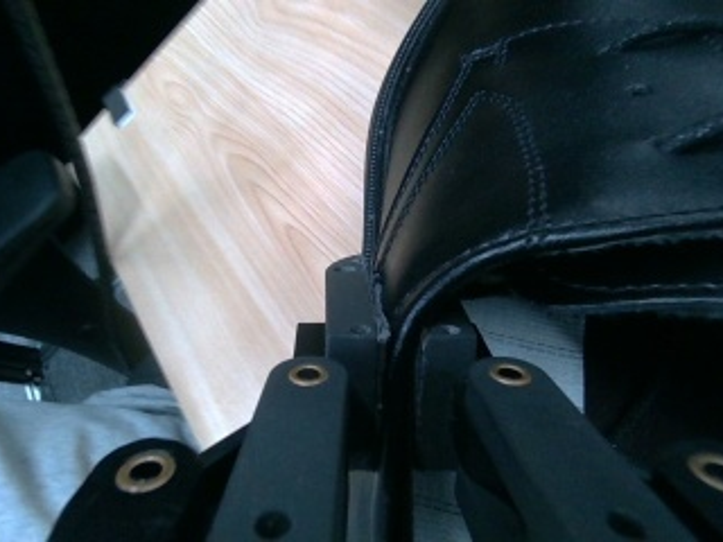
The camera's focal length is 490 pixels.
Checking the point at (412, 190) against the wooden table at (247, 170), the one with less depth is the point at (412, 190).
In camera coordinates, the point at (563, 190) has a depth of 3.3 inches.
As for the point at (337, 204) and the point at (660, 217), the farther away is the point at (337, 204).
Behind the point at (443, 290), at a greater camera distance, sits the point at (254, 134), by 10.7 inches.
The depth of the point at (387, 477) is 3.3 inches.
